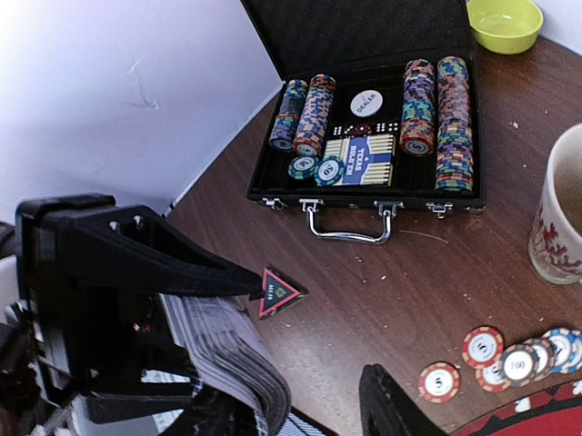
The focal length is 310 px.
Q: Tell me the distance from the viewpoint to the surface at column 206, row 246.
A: 474 mm
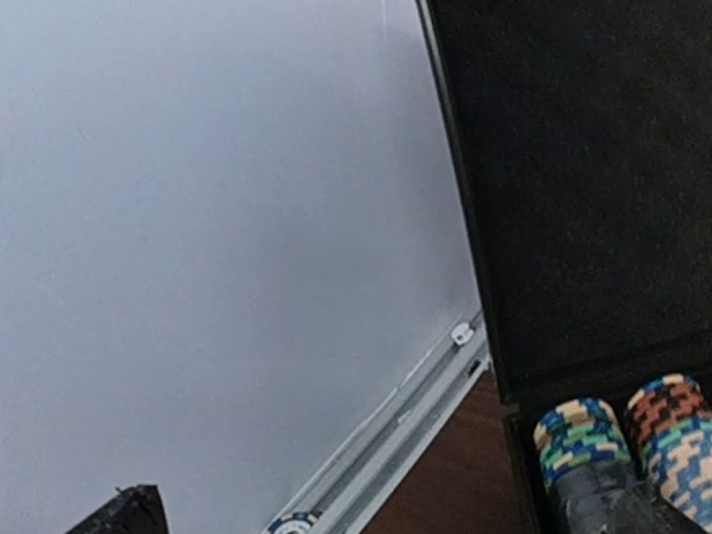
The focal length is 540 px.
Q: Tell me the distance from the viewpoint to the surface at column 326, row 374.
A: 315 mm
